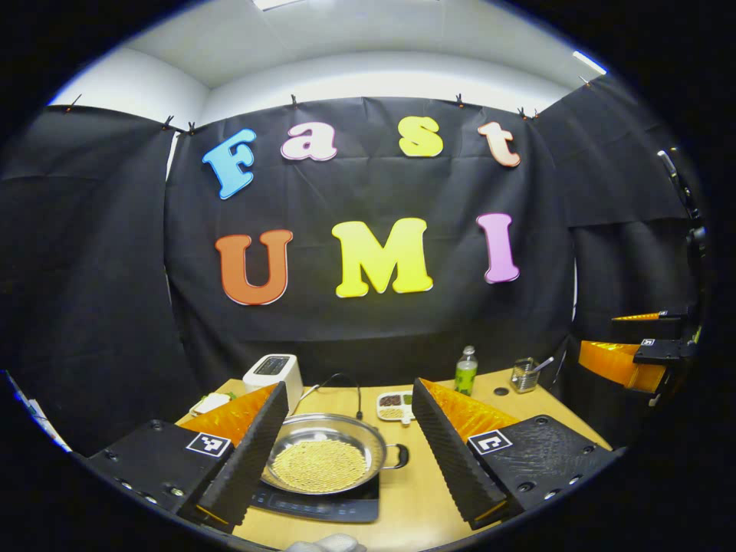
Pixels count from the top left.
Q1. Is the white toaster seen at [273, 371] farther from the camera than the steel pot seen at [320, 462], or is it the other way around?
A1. The white toaster.

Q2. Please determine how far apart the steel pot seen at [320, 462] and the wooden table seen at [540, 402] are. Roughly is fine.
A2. 62 cm.

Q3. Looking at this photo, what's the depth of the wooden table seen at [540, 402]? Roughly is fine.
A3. 49 cm.

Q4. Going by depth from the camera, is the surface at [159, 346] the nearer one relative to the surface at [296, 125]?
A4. Yes.

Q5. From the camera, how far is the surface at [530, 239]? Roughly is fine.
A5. 84 cm.

